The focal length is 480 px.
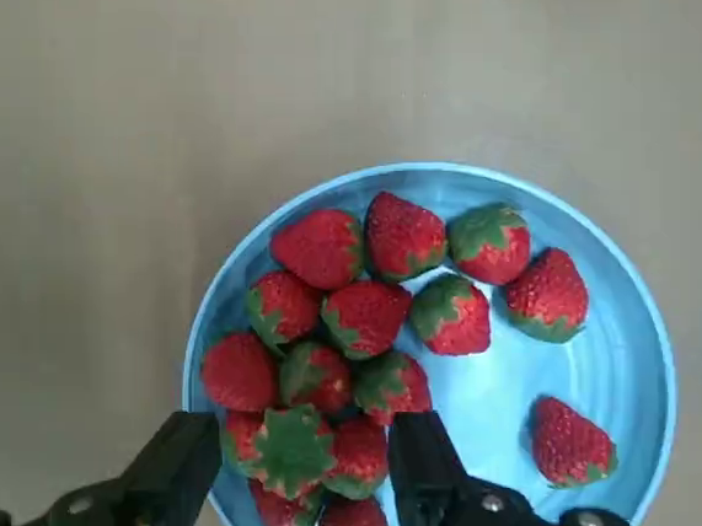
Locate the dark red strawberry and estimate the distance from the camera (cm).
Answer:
(358,336), 18.2 cm

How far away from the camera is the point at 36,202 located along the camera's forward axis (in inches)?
8.49

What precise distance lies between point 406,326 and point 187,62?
0.149 metres

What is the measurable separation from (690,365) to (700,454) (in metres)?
0.042

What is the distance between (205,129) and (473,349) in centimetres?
14.7

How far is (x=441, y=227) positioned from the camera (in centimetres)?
18.6

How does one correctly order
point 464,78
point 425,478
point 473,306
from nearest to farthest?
point 425,478 → point 473,306 → point 464,78

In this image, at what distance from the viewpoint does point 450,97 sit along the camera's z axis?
0.203m

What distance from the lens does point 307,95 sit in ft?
0.675

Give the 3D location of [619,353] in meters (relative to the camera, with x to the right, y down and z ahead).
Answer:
(0.111, 0.038, 0.198)

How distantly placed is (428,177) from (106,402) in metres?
0.183

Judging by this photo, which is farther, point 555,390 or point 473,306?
point 555,390

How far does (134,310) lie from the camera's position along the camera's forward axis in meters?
0.218

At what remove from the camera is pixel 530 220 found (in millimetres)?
193

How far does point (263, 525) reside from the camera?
0.203 m

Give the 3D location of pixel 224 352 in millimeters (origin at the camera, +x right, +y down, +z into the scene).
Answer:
(-51, 36, 189)

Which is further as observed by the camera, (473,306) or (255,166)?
(255,166)

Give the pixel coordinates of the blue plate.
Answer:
(630,348)

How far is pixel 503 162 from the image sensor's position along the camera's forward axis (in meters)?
0.205
